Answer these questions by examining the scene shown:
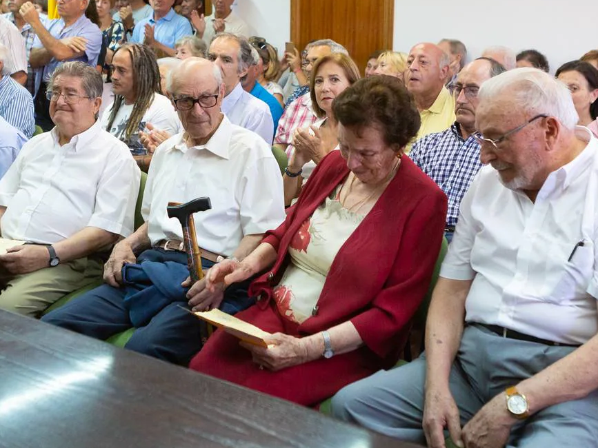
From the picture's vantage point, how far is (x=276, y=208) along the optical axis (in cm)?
264

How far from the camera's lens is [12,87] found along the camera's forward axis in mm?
4302

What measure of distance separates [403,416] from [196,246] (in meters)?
0.76

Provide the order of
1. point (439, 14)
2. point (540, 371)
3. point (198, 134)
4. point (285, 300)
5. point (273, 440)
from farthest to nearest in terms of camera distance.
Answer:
point (439, 14) → point (198, 134) → point (285, 300) → point (540, 371) → point (273, 440)

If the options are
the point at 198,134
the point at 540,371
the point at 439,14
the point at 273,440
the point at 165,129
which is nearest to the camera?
the point at 273,440

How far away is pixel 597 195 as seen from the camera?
6.17 feet

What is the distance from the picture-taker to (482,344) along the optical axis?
1960 mm

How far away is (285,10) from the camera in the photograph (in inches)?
302

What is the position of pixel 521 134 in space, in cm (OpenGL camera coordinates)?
(48, 20, -188)

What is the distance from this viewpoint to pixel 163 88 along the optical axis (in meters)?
4.27

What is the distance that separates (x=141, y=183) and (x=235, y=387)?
1.76 metres

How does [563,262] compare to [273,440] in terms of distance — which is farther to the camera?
[563,262]

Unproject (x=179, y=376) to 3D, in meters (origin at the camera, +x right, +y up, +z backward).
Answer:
(-0.20, -0.26, -1.40)

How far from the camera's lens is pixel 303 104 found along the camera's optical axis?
405 centimetres

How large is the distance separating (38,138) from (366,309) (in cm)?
155

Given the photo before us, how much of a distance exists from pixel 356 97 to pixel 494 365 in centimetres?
74

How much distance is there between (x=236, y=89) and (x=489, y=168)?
7.18 ft

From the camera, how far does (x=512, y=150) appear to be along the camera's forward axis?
190 cm

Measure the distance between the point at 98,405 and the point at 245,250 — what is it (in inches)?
51.9

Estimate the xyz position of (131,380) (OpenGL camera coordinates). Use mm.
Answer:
(-278, -259, -1370)

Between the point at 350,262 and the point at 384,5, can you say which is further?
the point at 384,5

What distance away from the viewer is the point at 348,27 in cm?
741

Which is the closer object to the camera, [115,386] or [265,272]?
[115,386]
